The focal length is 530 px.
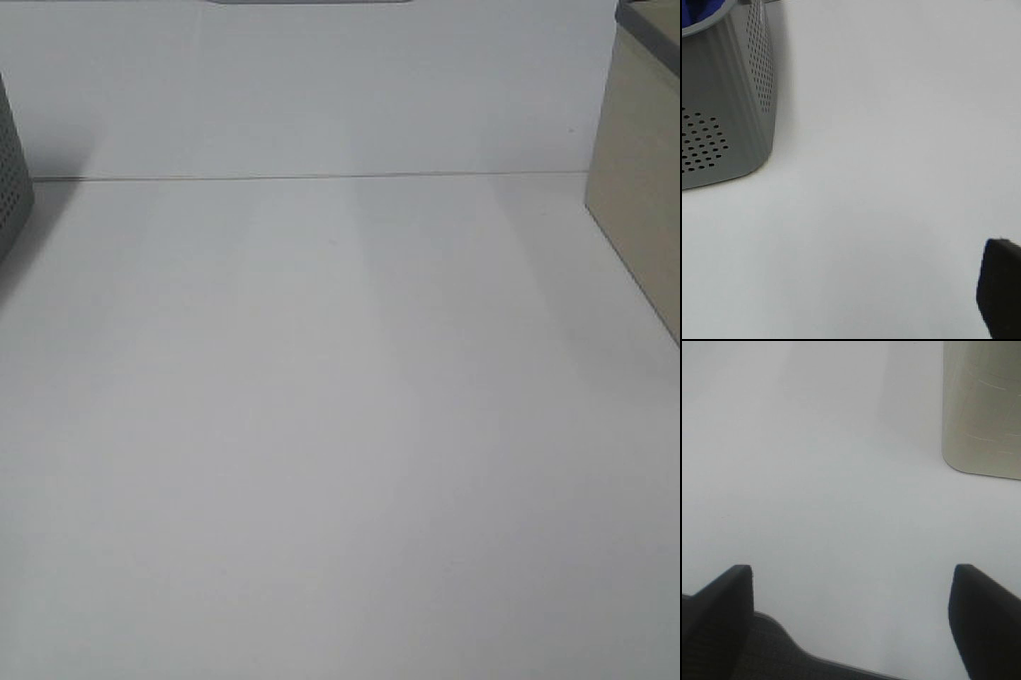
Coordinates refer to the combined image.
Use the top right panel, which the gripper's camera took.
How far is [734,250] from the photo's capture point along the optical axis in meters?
0.428

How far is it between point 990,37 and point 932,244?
0.275 metres

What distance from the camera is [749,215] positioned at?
1.476ft

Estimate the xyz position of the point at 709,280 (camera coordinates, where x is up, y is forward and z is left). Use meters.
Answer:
(-0.087, 0.411, 0.112)

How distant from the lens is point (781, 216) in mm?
447

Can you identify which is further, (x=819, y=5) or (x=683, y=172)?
(x=819, y=5)

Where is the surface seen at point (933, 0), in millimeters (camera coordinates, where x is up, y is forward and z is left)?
(200, 642, -96)

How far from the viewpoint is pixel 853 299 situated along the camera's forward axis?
0.393m

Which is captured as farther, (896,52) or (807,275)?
(896,52)

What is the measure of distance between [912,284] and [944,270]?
2.7cm

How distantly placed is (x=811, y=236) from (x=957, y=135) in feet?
0.554

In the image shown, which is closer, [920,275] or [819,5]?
[920,275]

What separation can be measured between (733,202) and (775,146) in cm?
7.2

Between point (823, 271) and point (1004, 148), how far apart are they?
197 mm

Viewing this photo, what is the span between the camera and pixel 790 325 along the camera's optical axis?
38.2 cm

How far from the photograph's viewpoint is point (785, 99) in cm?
54.3

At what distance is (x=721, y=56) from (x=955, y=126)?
23.3 cm

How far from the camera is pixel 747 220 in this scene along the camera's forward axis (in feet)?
1.465

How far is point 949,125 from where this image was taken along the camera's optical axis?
0.506 metres

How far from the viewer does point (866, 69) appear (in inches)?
22.34

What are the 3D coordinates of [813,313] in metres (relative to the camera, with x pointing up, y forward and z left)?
(-0.106, 0.388, 0.028)
